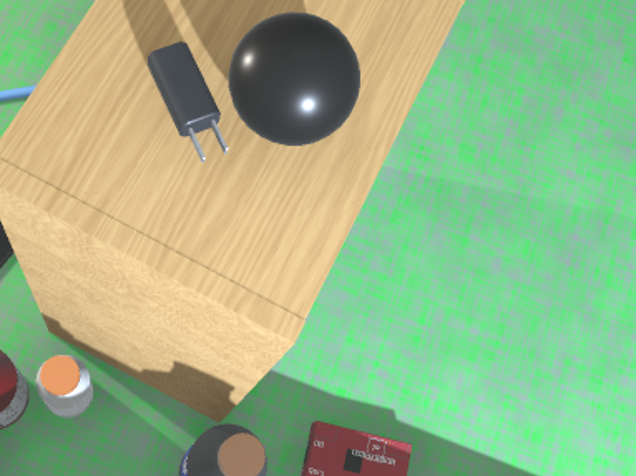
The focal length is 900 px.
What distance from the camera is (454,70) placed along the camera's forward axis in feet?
3.211

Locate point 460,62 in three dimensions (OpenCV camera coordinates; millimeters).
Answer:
(155, -192, 984)

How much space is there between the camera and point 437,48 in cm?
51.3

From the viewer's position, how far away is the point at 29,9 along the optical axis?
902 millimetres

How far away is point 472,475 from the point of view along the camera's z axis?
33.53 inches

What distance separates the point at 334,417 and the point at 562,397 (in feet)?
0.748

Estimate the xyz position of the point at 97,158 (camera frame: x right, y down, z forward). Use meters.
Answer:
(-0.113, -0.041, 0.454)

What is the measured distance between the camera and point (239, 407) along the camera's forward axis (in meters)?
0.827

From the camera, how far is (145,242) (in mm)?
446

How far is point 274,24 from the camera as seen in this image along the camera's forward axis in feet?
1.410

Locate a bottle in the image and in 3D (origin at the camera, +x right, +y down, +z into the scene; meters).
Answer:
[223,465], at (-0.062, 0.148, 0.585)

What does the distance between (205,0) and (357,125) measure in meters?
0.110

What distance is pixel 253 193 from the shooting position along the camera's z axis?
465 millimetres
